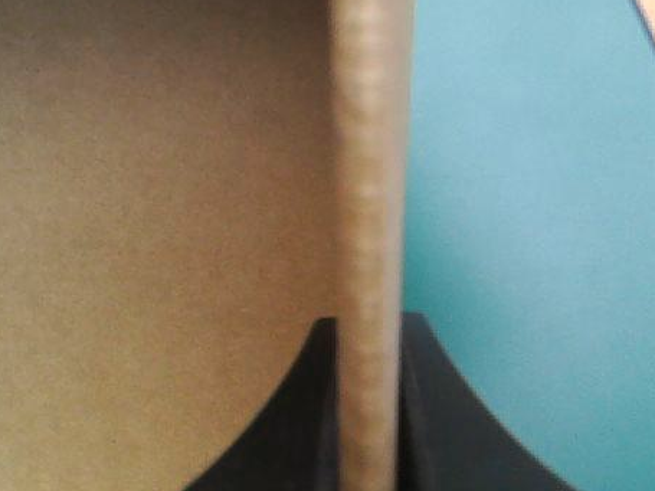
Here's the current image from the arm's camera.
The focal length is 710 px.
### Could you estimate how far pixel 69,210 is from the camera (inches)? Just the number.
6.5

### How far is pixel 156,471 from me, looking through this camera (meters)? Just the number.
0.186

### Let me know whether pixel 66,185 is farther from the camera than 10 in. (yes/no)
No.

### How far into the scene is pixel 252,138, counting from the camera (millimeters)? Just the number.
159

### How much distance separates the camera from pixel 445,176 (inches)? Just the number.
10.7

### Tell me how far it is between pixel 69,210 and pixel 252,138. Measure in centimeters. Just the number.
4.5

